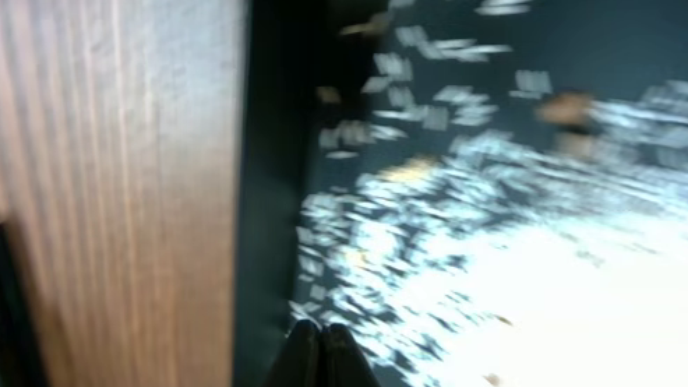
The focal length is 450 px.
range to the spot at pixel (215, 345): 20.9 cm.
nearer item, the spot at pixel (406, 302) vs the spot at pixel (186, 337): The spot at pixel (406, 302).
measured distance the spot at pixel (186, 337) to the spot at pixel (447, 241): 13.2 cm.
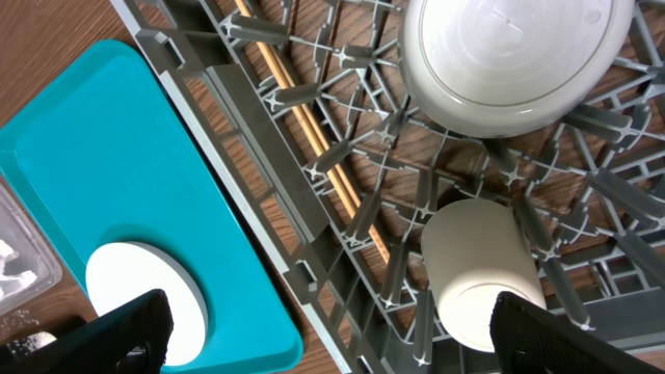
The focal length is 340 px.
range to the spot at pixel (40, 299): 54.3 cm.
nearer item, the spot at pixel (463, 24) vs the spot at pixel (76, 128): The spot at pixel (463, 24).
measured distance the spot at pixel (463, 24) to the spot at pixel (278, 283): 31.3 cm.
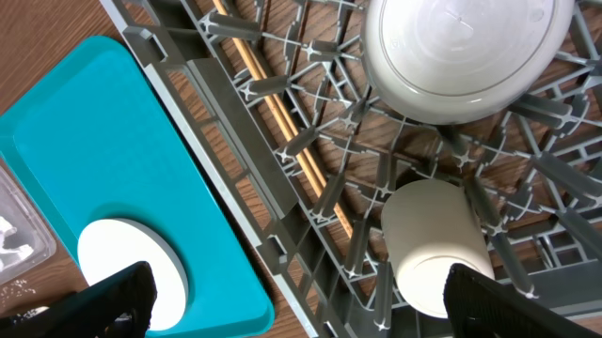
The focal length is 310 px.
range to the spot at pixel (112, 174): 40.6 cm.
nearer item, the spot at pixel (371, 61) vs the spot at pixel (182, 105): The spot at pixel (371, 61).
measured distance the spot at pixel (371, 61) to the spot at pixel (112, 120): 33.6 cm.
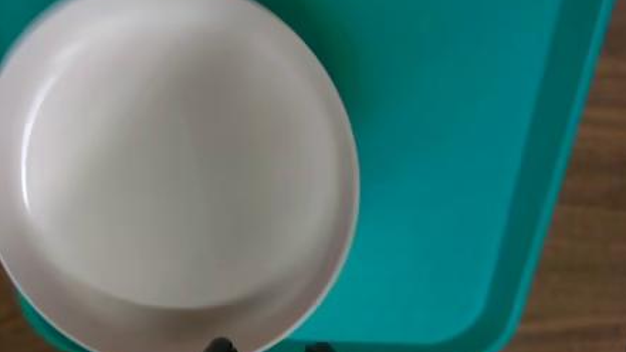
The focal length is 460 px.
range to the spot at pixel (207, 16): 21.4 cm.
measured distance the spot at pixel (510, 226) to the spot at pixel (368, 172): 8.9 cm.
